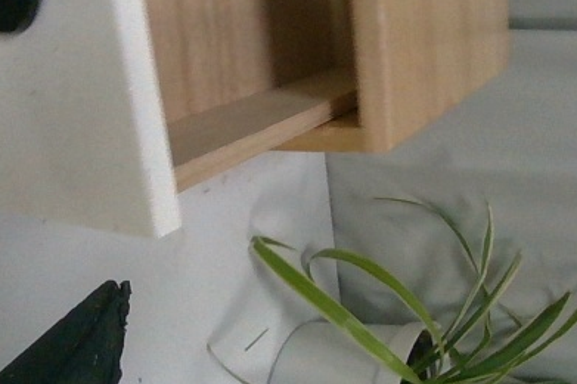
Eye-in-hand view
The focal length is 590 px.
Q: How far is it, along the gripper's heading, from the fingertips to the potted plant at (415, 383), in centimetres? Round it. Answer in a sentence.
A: The fingertips would draw even with the potted plant at (415, 383) after a forward move of 25cm.
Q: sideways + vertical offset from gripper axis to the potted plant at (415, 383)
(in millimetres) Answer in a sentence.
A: The sideways and vertical offset from the gripper's axis to the potted plant at (415, 383) is 91mm right and 340mm down.
